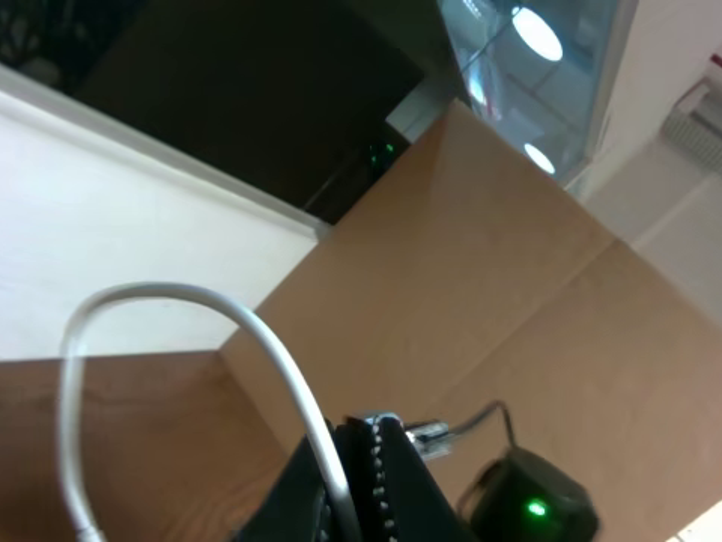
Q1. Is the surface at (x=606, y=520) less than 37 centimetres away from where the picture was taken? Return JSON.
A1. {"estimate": false}

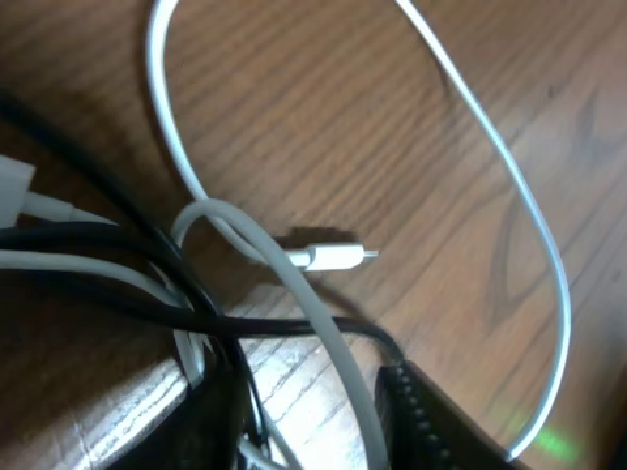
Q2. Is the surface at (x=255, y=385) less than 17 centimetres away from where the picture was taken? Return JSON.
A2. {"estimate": true}

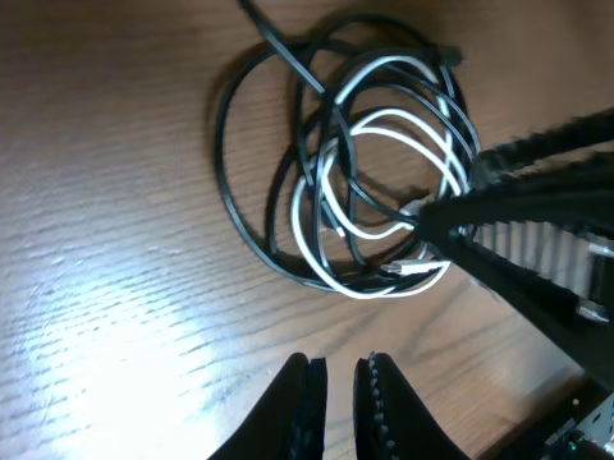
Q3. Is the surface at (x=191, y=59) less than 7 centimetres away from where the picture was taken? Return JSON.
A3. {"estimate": false}

